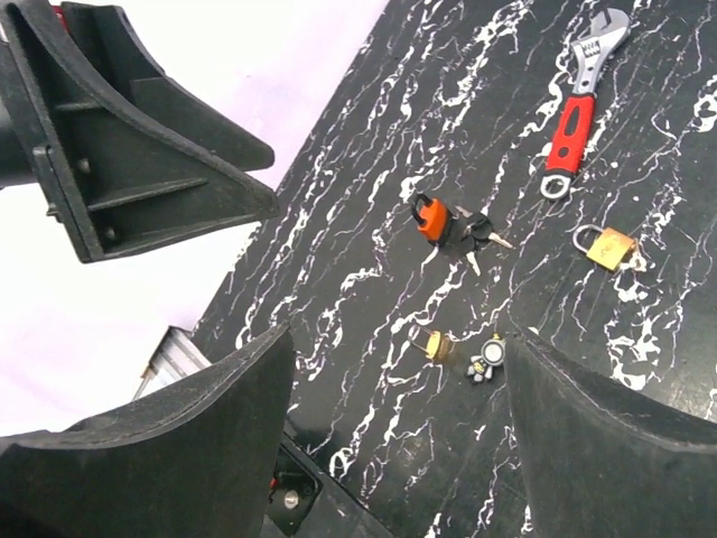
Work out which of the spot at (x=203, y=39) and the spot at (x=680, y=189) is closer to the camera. spot at (x=680, y=189)
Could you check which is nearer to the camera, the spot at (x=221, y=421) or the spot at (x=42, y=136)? spot at (x=221, y=421)
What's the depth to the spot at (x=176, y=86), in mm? 296
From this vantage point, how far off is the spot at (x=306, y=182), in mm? 788
